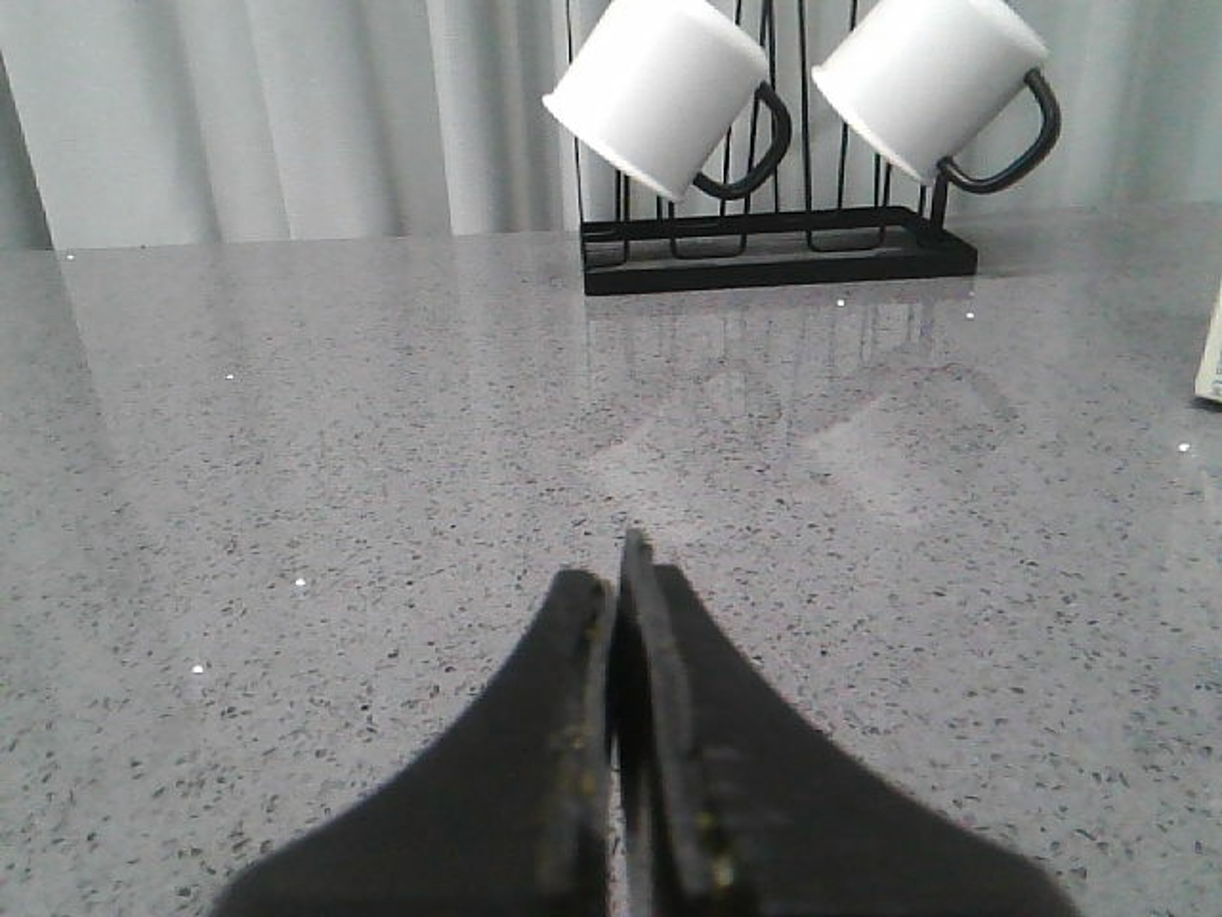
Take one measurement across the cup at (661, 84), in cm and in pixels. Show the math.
Real size ~ 12.4 cm
Edges: (591, 34), (776, 166)
Size in pixels = sqrt((776 - 591)**2 + (166 - 34)**2) = 227 px
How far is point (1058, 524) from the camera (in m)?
0.297
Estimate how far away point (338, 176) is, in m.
0.689
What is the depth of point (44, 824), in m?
0.203
